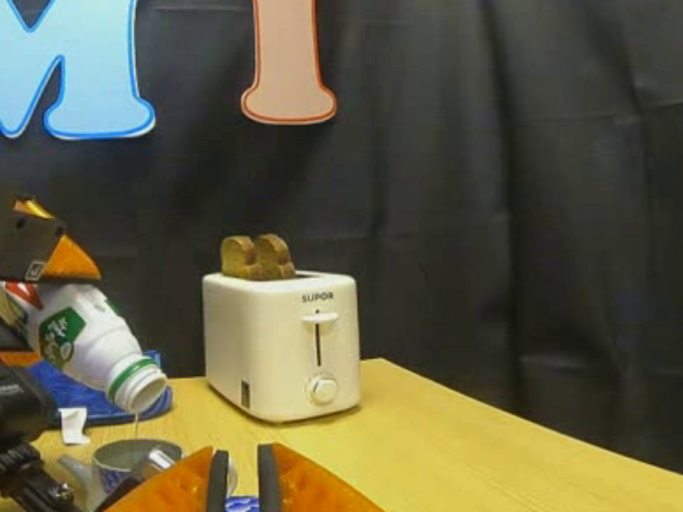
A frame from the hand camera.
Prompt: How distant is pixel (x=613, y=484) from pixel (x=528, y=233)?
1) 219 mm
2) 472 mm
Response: 2

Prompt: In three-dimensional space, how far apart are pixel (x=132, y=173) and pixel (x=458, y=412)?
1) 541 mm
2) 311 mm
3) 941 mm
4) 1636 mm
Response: 1

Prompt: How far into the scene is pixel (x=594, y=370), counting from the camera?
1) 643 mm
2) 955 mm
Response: 1

